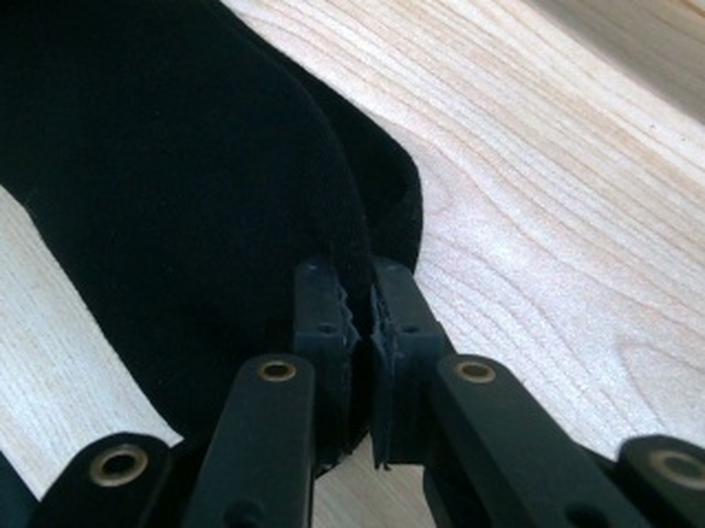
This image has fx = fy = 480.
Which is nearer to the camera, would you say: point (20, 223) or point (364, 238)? The closer one is point (364, 238).
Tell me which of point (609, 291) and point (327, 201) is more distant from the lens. Point (609, 291).
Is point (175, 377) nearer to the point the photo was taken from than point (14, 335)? Yep
